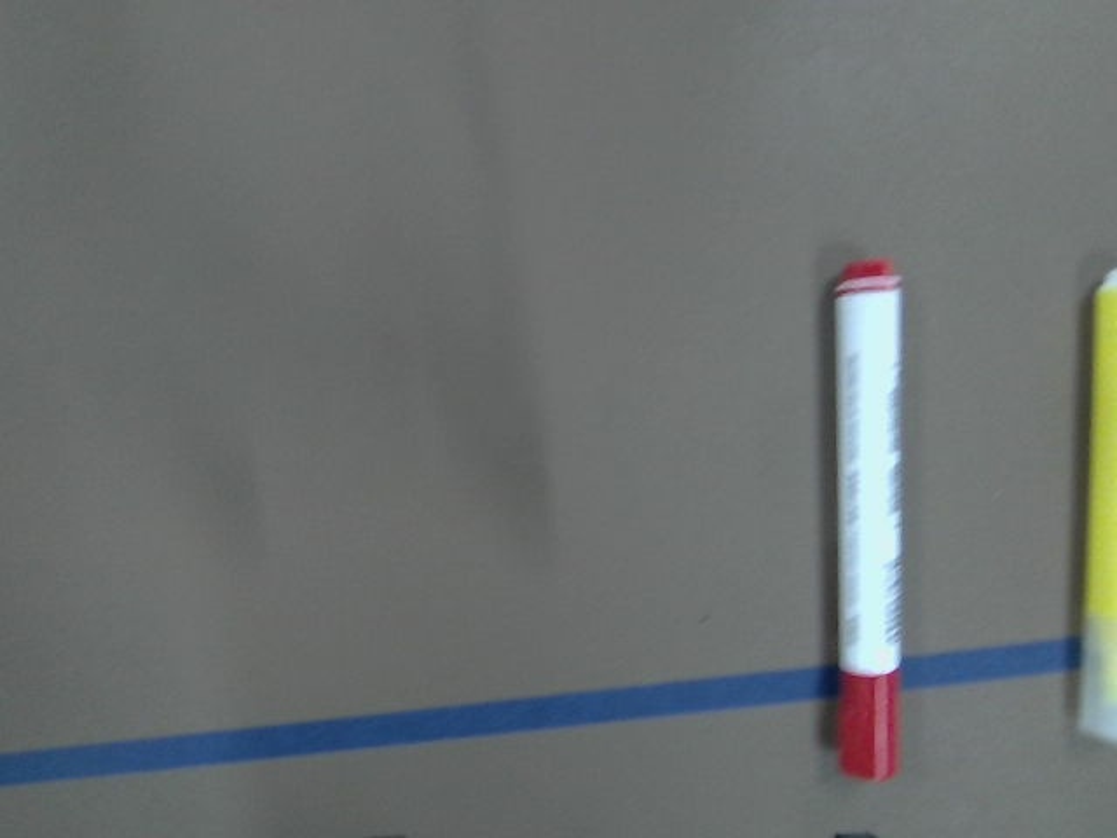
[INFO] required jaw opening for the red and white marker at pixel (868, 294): 17 millimetres
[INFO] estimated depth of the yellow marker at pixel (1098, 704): 233 millimetres
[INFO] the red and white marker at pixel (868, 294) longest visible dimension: 146 millimetres
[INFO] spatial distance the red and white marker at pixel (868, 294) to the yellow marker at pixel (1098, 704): 138 millimetres
